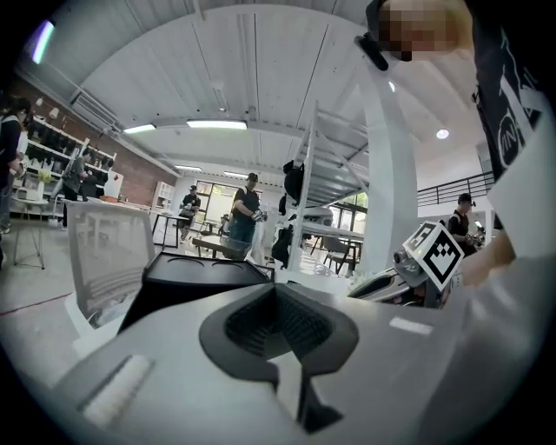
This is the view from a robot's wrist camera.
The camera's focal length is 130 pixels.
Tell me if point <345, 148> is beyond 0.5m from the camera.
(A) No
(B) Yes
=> B
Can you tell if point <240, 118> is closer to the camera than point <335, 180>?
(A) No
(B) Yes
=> A
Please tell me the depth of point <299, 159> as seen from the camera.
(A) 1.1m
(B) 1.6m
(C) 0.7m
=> B
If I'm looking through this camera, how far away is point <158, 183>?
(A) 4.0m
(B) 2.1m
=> A
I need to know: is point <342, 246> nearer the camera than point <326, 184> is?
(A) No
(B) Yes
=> A
